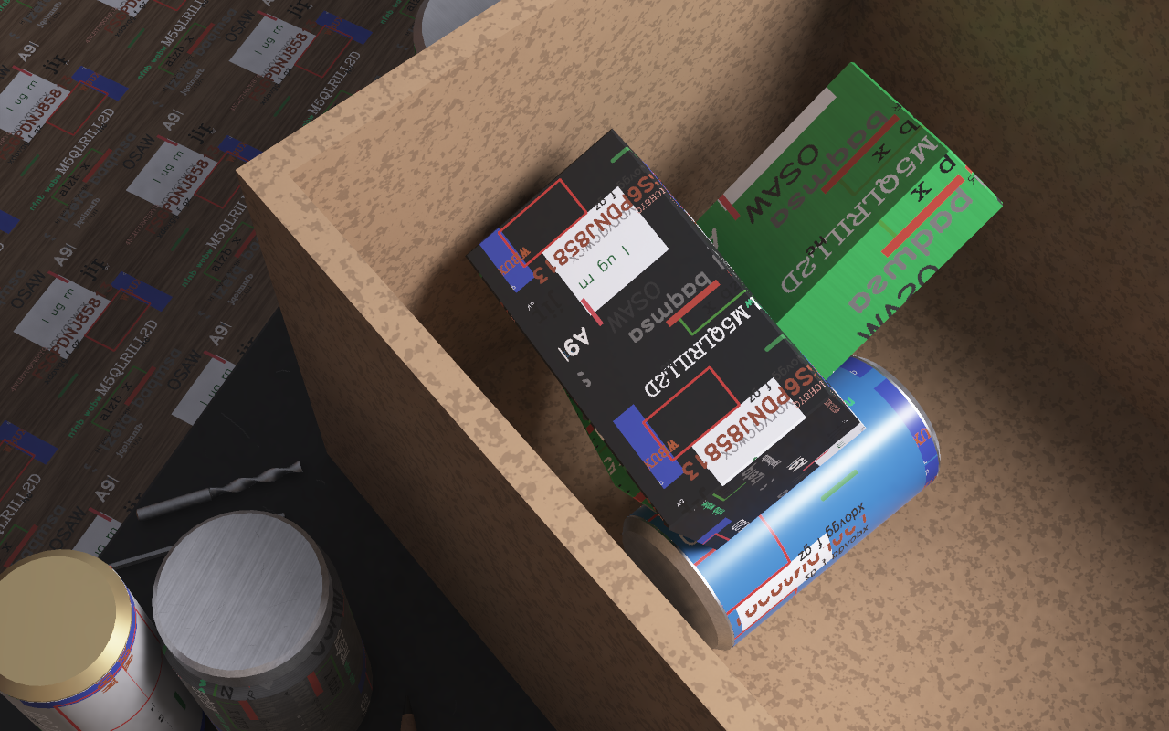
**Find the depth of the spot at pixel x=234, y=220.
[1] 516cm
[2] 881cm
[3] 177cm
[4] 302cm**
3

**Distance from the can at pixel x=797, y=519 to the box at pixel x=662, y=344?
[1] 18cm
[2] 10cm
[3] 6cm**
2

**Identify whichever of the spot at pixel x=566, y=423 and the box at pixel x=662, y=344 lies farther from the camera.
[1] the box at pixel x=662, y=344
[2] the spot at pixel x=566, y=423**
2

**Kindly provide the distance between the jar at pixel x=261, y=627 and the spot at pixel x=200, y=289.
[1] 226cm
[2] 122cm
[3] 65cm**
2

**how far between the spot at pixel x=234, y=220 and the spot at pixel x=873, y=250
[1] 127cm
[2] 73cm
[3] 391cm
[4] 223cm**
1

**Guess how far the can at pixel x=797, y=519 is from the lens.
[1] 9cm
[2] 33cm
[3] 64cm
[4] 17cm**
3

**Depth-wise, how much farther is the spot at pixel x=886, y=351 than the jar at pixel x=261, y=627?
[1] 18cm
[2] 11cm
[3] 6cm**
1

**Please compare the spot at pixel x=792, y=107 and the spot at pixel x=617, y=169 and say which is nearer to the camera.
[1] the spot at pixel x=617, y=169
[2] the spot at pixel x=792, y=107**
1

